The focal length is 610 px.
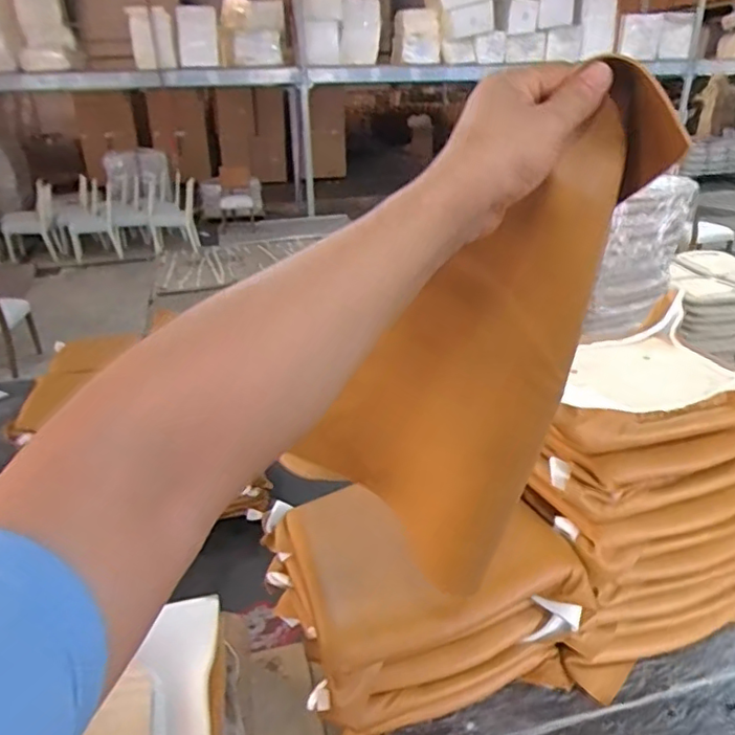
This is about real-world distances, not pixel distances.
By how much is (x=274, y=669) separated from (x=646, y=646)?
122.5cm

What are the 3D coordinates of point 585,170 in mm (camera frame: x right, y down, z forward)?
(151, -136, 419)

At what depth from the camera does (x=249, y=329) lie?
0.29 m

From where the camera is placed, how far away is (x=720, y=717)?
1138mm

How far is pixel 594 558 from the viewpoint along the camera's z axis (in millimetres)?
1098

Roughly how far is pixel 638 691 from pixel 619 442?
538 mm

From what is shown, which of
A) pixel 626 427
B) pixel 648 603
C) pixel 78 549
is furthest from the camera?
pixel 648 603

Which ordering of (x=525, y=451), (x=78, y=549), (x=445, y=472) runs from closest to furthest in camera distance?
(x=78, y=549), (x=525, y=451), (x=445, y=472)

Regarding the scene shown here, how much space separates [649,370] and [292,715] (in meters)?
1.43

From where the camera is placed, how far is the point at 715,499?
3.718 ft

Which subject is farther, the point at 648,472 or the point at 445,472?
the point at 648,472

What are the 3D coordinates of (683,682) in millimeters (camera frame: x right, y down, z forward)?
(628, 626, 1206)

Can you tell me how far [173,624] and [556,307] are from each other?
754 mm

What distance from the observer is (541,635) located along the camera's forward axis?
116.6cm

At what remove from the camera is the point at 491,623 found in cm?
110.1

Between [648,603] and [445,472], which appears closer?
[445,472]

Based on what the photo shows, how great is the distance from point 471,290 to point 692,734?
108.9 centimetres

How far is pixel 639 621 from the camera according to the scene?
1211 millimetres

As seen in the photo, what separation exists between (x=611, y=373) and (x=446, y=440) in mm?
758

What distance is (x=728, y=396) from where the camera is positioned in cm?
107.9

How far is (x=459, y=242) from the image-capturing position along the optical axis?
0.37m

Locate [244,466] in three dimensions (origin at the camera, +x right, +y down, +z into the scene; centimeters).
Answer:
(-6.1, 4.9, 30.0)
